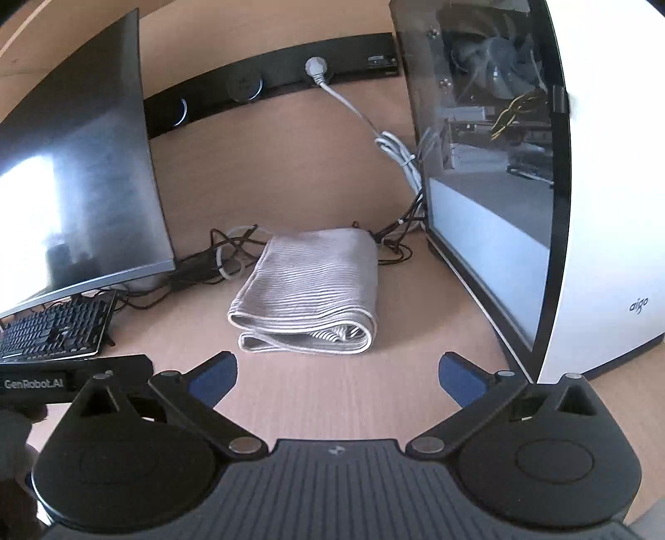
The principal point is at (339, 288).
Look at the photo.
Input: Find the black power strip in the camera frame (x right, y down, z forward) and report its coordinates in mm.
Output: -116, -343, 439
